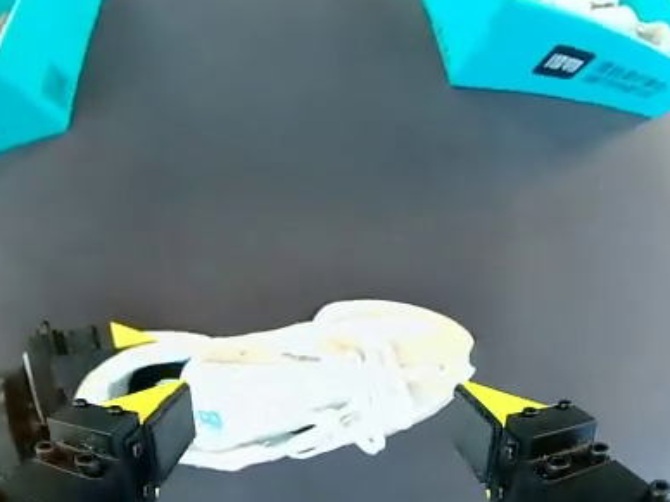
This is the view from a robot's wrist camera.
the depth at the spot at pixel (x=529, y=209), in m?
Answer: 0.323 metres
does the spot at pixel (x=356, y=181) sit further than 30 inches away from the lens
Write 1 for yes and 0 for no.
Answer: 0
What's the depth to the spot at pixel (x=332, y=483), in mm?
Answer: 283 millimetres
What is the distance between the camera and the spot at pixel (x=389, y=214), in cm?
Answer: 31.3 centimetres
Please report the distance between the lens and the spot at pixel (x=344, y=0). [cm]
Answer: 33.8 centimetres
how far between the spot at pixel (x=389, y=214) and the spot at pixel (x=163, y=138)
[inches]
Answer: 8.8 inches
